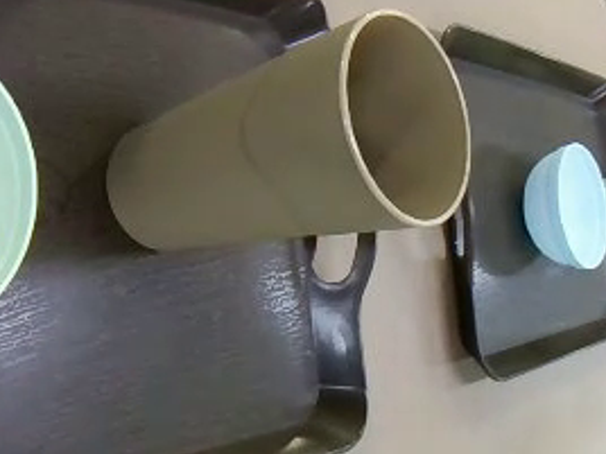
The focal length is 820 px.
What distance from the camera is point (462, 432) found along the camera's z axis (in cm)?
65.4

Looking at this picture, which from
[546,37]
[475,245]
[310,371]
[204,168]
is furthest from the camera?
[546,37]

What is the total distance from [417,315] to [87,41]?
1.074ft

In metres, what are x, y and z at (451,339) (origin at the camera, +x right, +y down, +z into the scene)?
(0.119, 0.090, 0.650)

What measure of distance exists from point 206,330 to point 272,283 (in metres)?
0.062

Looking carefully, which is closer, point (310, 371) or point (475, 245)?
point (310, 371)

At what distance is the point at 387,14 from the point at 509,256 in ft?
1.450

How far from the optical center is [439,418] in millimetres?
623

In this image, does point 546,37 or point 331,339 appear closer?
point 331,339

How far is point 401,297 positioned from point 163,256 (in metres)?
0.225

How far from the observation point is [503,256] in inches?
27.95

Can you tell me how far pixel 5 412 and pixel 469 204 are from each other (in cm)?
42.0

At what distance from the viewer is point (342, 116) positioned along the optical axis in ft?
0.957

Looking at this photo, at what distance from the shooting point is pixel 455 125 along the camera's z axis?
1.163 feet

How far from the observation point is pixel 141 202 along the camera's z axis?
1.277ft

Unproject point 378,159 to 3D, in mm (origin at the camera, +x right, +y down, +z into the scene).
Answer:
(34, -32, 375)

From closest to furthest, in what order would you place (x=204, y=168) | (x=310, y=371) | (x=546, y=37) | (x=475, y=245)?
(x=204, y=168)
(x=310, y=371)
(x=475, y=245)
(x=546, y=37)

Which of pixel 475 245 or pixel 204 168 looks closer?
pixel 204 168

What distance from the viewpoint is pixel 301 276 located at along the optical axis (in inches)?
20.20

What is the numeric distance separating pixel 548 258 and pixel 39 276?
542mm

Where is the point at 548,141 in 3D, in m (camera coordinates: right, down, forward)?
(0.245, -0.091, 0.802)

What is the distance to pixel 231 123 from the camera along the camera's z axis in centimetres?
33.7

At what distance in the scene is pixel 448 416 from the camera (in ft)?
2.089
